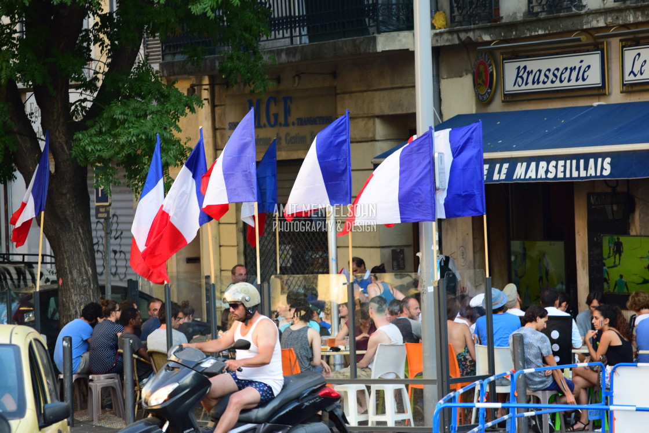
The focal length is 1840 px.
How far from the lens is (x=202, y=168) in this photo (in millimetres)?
20141

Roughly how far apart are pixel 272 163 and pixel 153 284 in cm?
737

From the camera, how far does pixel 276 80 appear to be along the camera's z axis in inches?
1371

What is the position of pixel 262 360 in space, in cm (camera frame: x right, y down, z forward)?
(-47, 110, 1402)

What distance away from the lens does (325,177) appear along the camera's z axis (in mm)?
18984

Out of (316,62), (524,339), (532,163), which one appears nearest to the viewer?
(524,339)

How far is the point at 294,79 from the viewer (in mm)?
34219

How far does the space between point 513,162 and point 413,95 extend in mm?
5860

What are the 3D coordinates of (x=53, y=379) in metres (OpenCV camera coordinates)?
(-1.87, 1.13, 12.67)

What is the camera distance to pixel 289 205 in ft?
63.6

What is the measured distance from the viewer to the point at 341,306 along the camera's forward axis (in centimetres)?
1917

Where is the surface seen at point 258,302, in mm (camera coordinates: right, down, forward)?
(-515, 672, 14375)

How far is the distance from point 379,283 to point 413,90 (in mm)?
13101

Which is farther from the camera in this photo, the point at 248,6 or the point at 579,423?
the point at 248,6

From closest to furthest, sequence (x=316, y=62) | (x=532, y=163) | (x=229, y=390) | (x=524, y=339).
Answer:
(x=229, y=390)
(x=524, y=339)
(x=532, y=163)
(x=316, y=62)

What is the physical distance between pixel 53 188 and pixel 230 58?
3.97m

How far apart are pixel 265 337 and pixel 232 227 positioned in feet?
76.2

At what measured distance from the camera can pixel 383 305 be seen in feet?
61.8

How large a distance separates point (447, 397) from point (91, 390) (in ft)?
31.5

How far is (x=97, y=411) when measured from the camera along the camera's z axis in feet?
71.3

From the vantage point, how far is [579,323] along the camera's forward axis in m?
22.0

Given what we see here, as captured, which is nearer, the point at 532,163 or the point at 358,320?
the point at 358,320
